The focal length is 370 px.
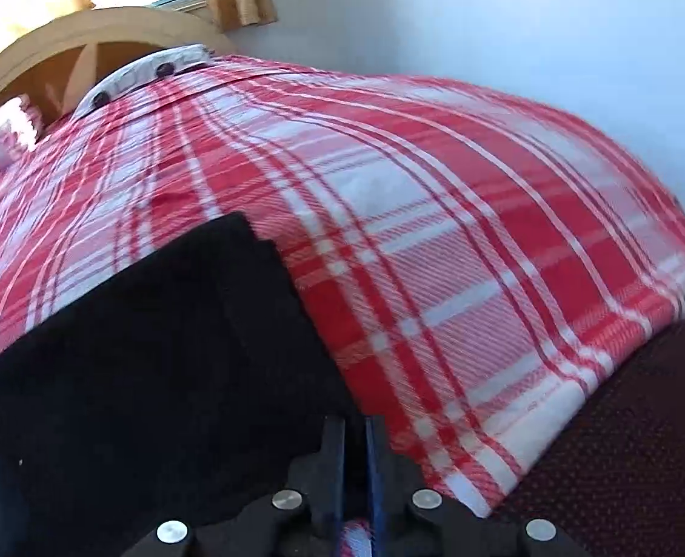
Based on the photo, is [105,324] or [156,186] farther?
[156,186]

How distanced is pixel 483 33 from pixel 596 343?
136.9cm

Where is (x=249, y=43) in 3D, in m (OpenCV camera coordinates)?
(-0.458, -1.184, 1.551)

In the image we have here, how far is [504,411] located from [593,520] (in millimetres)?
57

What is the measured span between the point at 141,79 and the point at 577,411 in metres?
1.55

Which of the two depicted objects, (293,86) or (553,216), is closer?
(553,216)

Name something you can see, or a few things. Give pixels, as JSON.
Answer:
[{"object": "dark maroon fabric", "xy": [680, 457]}]

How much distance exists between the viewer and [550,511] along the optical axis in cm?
9.2

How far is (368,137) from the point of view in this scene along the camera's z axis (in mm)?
240

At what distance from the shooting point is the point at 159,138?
0.49 meters

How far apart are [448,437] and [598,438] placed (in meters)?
0.06

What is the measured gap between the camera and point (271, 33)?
1574 millimetres

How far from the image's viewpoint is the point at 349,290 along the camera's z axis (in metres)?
0.16

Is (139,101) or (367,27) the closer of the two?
(139,101)

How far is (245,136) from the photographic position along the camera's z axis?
0.34 metres

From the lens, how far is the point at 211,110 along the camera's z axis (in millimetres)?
551

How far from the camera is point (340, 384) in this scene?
12.5 cm

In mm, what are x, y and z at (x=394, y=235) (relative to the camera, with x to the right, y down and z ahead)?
(24, -20, 172)
